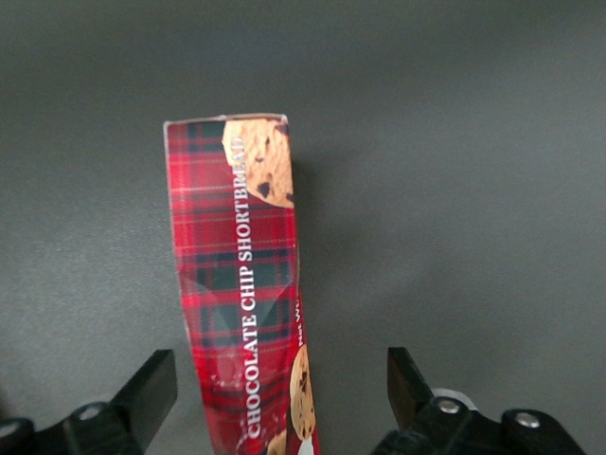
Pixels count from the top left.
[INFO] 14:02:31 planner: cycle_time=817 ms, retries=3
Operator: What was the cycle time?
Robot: The cycle time was 817 ms.
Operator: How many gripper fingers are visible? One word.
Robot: Two
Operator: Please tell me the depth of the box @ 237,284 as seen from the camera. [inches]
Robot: 4.7 inches.
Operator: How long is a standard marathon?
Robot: About 42.2 kilometres
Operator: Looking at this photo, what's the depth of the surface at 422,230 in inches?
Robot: Somewhere near 8.9 inches.
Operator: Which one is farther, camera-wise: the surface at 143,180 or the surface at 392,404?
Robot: I'd go with the surface at 143,180.
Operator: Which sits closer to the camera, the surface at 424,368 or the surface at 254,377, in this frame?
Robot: Looks like the surface at 254,377.
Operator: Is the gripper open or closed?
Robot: It is open.
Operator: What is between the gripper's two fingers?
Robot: It is a red tartan box of chocolate chip shortbread.
